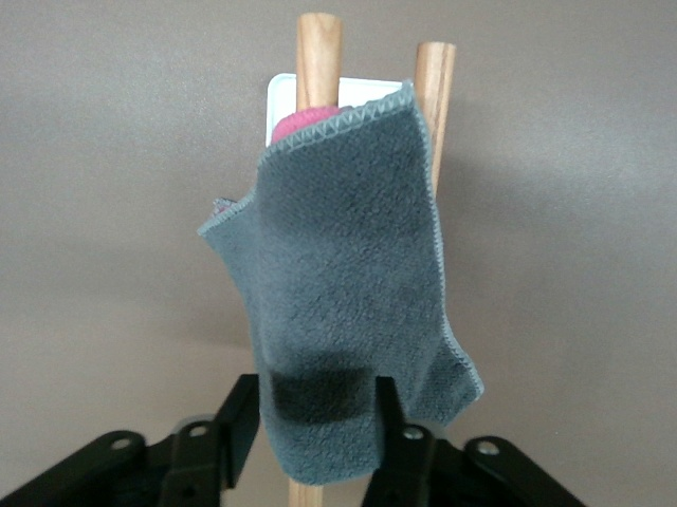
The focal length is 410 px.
[INFO] less depth (the cloth at (x=348, y=275) vs pixel (x=218, y=51)): the cloth at (x=348, y=275)
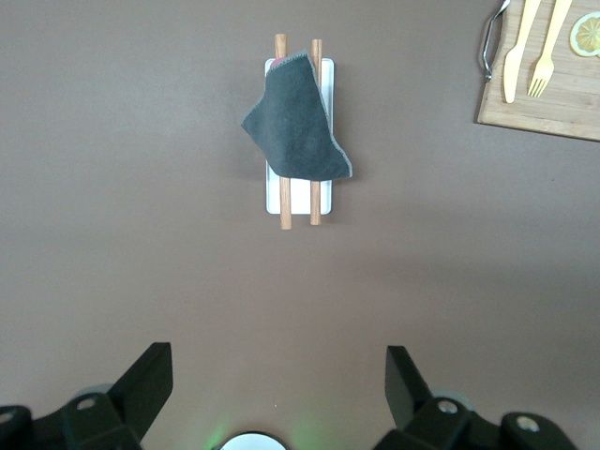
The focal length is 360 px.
[INFO] less depth (the cloth at (x=294, y=119) vs pixel (x=272, y=37)): the cloth at (x=294, y=119)
